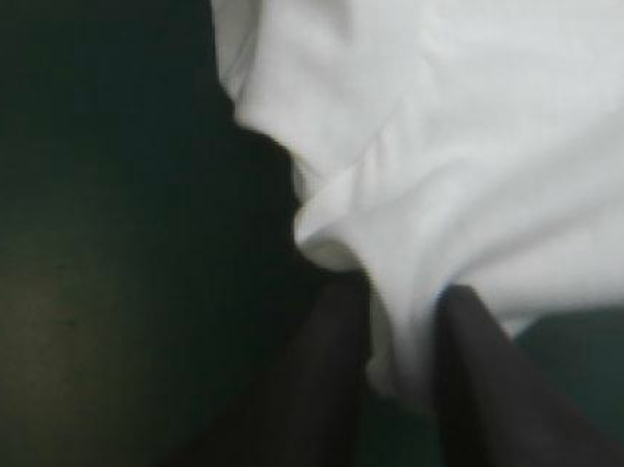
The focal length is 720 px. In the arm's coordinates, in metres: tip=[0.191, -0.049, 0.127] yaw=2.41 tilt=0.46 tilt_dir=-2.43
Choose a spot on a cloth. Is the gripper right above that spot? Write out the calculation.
Cloth: pixel (556, 67)
Spot straight below the gripper: (389, 302)
Offset right in the picture ≈ 0.035 m
Offset up in the picture ≈ 0.051 m
Picture right, in the arm's axes = (cos(yaw), sin(yaw)) = (cos(2.41), sin(2.41)) = (-0.744, 0.668)
Picture up, in the arm's axes = (-sin(yaw), cos(yaw)) = (-0.668, -0.744)
Move = offset right · picture right + offset up · picture up = 0.035 · (-0.744, 0.668) + 0.051 · (-0.668, -0.744) = (-0.060, -0.015) m
Target = tip + move = (0.191, -0.049) + (-0.060, -0.015) = (0.131, -0.064) m
Distance to move = √((-0.060)² + (-0.015)²) = 0.062 m
Lined up (within 0.02 m)? 0.062 ≥ 0.02, so no
